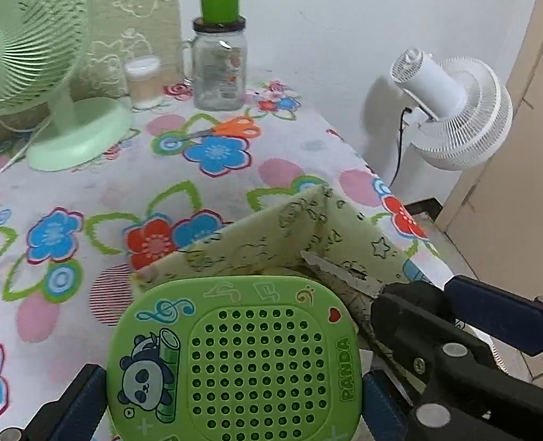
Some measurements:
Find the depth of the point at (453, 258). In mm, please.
1298 millimetres
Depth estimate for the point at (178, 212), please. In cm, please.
34.3 centimetres
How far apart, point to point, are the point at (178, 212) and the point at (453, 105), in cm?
61.1 centimetres
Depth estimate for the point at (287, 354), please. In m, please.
0.108 metres
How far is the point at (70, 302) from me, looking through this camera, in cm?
26.2 centimetres
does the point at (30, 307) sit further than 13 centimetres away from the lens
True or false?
true
